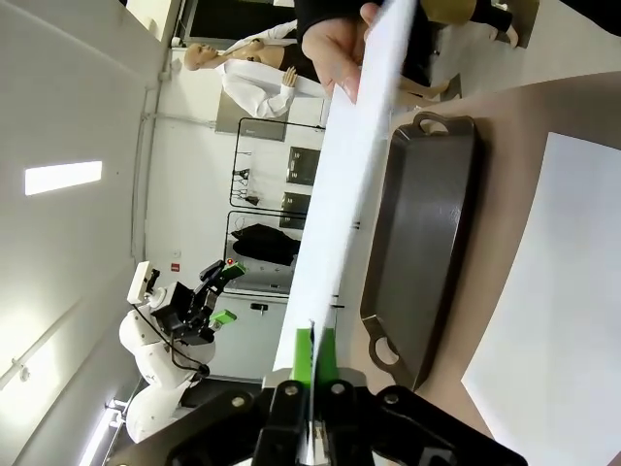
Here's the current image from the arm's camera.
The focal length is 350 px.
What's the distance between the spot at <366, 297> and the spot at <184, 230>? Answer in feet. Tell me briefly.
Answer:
The 3D distance between the spot at <366, 297> and the spot at <184, 230> comes to 13.0ft.
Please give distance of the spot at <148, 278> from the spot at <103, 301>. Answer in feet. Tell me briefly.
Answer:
The spot at <148, 278> and the spot at <103, 301> are 11.1ft apart.
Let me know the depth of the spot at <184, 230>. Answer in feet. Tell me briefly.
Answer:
The spot at <184, 230> lies at roughly 14.0ft from the camera.
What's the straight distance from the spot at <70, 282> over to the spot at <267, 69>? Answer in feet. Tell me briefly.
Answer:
The distance separating the spot at <70, 282> and the spot at <267, 69> is roughly 8.0ft.
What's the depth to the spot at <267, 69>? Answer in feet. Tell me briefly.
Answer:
The spot at <267, 69> sits 5.8ft from the camera.
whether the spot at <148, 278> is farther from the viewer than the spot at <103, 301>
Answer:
no
